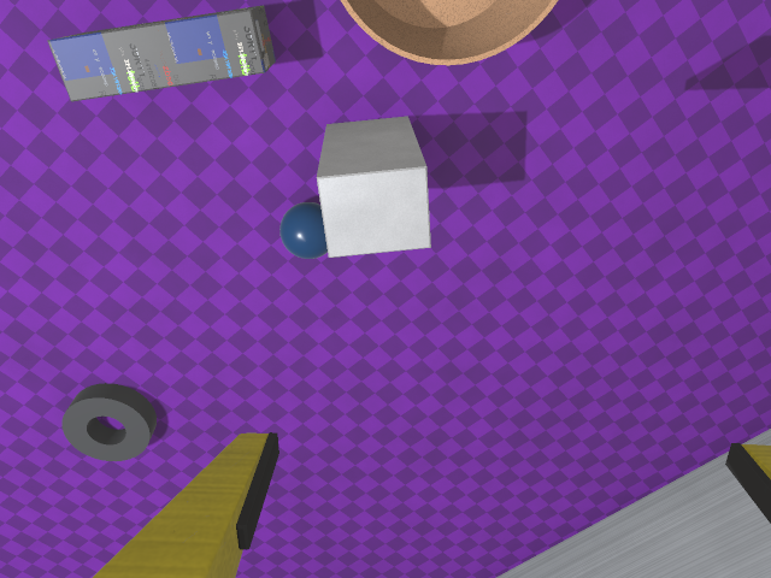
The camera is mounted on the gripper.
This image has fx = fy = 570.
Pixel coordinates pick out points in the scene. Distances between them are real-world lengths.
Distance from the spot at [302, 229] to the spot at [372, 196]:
10.3 cm
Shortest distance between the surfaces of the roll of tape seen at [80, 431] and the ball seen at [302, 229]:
19.9 cm
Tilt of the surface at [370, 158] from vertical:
0 degrees
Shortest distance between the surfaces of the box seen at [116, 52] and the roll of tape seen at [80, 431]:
24.3 cm
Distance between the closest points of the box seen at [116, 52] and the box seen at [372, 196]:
5.0 cm
